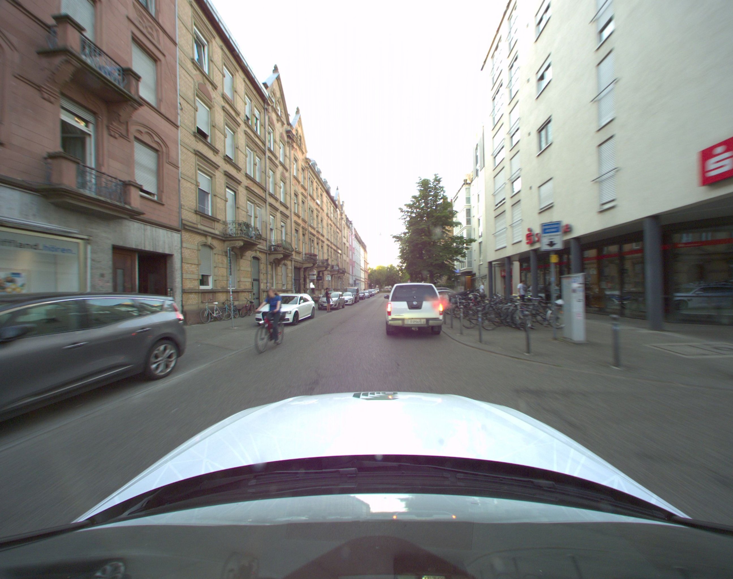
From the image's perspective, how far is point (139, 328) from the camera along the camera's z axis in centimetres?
471

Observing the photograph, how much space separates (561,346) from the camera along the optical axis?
257 inches

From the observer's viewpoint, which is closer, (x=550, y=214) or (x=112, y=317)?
(x=112, y=317)

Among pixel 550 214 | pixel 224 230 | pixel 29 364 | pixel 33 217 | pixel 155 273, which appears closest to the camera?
pixel 29 364

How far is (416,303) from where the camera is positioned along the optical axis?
8465mm

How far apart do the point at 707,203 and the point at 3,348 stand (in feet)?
44.1

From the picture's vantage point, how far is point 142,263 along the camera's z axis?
11.5 metres

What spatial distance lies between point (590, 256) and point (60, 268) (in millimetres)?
19569

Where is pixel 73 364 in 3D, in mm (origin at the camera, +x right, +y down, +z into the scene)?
(-4040, 1023, 3711)

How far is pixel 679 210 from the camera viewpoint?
7554 mm

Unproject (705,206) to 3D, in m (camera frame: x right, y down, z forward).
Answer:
(8.75, -2.10, 7.20)

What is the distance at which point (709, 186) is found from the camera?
6174mm

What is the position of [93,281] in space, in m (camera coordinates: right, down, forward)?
(-8.38, -0.19, 8.27)

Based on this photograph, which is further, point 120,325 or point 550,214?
point 550,214

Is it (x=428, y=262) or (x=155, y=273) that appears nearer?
(x=155, y=273)

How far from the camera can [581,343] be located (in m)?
6.62

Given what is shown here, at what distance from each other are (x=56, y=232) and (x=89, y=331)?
594 centimetres

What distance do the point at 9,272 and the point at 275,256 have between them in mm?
13797

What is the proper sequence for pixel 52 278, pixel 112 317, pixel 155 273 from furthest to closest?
pixel 155 273
pixel 52 278
pixel 112 317

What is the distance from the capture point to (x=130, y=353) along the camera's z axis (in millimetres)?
4502

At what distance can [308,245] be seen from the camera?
30672 mm

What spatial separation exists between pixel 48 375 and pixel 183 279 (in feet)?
31.5

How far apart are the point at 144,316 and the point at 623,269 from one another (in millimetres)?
15197
